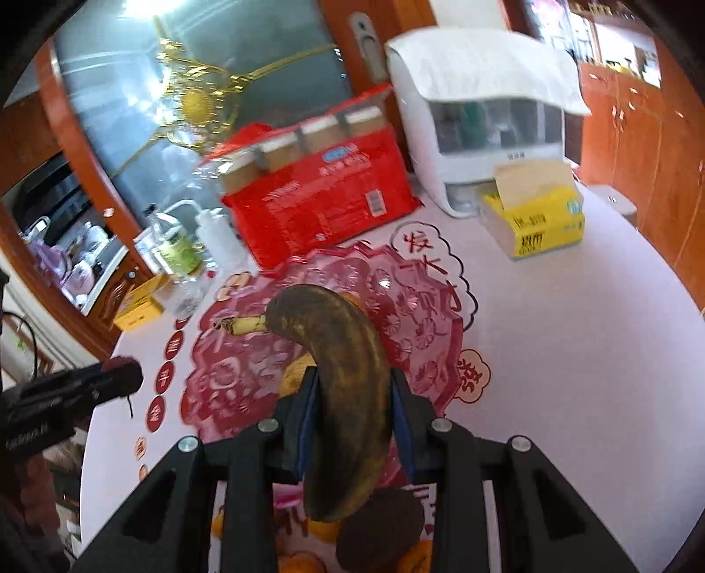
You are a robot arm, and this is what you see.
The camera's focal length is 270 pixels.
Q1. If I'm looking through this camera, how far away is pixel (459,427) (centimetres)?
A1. 7.6

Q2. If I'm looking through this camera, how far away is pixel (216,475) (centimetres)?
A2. 6.1

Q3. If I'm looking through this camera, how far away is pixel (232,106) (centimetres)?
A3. 38.2

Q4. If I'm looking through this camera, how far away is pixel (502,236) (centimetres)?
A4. 31.0

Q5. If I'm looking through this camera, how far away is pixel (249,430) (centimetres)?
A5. 7.4

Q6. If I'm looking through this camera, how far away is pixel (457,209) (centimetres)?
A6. 37.6

